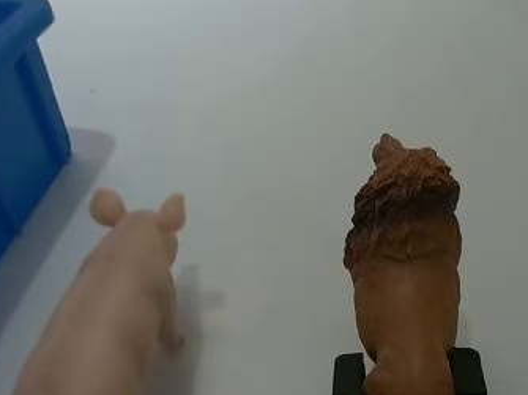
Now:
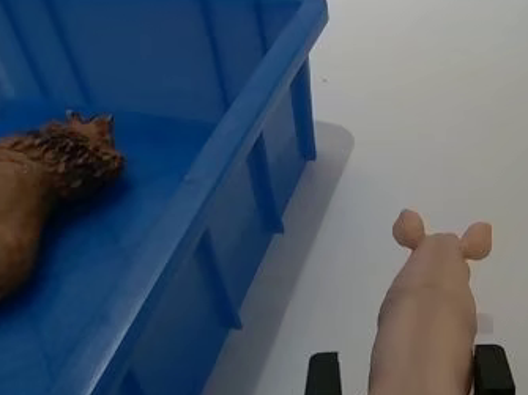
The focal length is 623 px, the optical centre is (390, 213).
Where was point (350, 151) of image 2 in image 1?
[109, 155]
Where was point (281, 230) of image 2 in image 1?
[17, 229]
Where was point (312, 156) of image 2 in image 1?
[66, 160]
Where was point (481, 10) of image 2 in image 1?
[262, 16]
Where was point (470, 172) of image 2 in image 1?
[228, 163]
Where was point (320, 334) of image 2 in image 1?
hidden
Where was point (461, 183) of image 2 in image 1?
[217, 174]
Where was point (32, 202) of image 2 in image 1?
out of view
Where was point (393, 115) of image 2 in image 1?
[159, 117]
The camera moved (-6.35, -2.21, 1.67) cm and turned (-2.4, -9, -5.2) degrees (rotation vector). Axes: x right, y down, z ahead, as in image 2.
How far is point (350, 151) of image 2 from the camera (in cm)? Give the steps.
In image 1: (109, 155)
Lens distortion: small
Without the rotation = (109, 155) rotated by (2.4, 9, 5.2) degrees = (226, 113)
Shift in x = 226 − 350 = -124 px
Pixels from centre = 226 − 390 = -164 px
Depth = (focal length × move right − pixels from centre × move ahead) ÷ shift = (623 × (-6.35) − (-164) × 1.67) ÷ (-124) = (-3956.05 − (-273.88)) ÷ (-124) = -3682.17 ÷ (-124) = 29.7 cm
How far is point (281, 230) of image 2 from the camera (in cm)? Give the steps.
In image 1: (17, 229)
Lens distortion: small
Without the rotation = (17, 229) rotated by (2.4, 9, 5.2) degrees = (140, 176)
Shift in x = 140 − 281 = -141 px
Pixels from centre = 140 − 390 = -250 px
Depth = (focal length × move right − pixels from centre × move ahead) ÷ shift = (623 × (-6.35) − (-250) × 1.67) ÷ (-141) = (-3956.05 − (-417.5)) ÷ (-141) = -3538.55 ÷ (-141) = 25.1 cm
